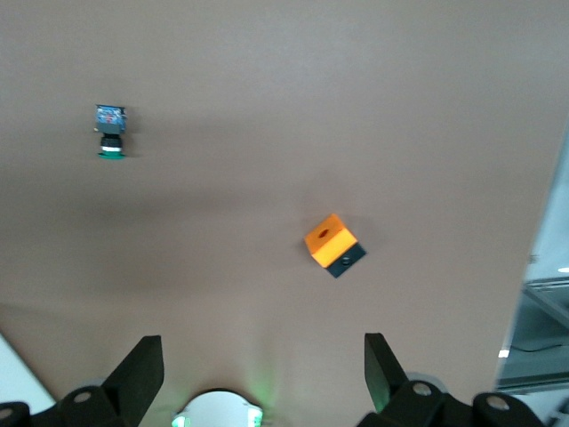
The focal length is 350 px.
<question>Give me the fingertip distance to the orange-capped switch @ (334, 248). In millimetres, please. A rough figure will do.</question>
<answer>418 millimetres in a straight line.</answer>
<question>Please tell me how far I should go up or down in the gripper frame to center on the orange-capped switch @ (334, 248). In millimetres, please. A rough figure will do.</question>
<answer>It's 43 millimetres down in the gripper's frame.</answer>
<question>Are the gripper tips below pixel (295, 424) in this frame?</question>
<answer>No.</answer>
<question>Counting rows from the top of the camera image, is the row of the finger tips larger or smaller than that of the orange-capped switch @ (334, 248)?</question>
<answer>The row number is larger for the finger tips.</answer>
